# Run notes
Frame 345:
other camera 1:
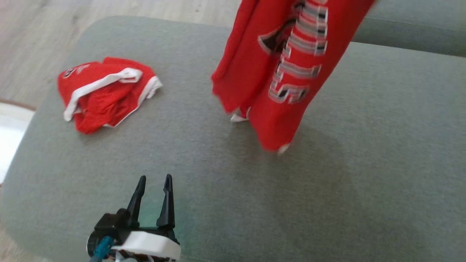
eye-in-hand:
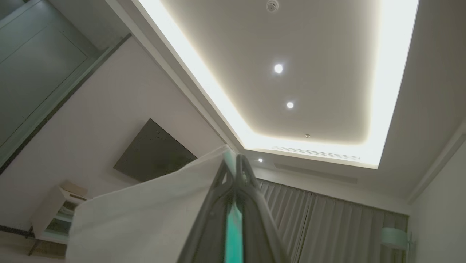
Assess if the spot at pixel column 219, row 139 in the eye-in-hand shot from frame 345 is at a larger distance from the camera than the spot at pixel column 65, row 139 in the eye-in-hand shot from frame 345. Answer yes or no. Yes
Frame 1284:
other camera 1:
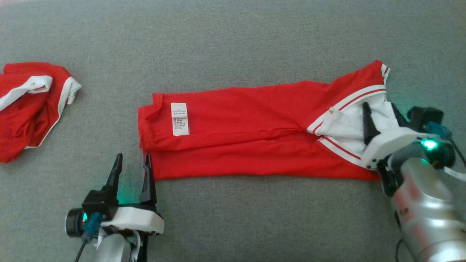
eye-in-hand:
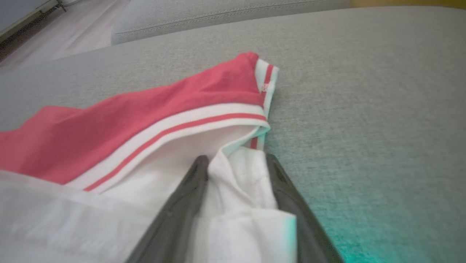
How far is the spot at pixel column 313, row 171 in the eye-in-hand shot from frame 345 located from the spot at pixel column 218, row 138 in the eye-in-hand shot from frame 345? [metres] 1.84
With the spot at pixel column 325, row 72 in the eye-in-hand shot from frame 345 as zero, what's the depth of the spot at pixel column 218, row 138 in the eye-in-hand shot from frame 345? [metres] 1.69
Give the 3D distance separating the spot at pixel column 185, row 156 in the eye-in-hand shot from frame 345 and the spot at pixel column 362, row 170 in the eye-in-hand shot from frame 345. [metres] 2.67
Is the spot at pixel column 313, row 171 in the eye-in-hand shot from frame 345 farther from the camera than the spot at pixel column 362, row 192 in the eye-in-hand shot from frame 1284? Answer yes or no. Yes
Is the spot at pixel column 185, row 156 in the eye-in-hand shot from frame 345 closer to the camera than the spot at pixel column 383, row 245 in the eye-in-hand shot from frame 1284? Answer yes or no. No
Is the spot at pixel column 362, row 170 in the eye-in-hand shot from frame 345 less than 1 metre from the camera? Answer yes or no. No
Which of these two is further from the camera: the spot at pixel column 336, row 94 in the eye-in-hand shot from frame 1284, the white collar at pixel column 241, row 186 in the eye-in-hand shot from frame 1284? spot at pixel column 336, row 94 in the eye-in-hand shot from frame 1284
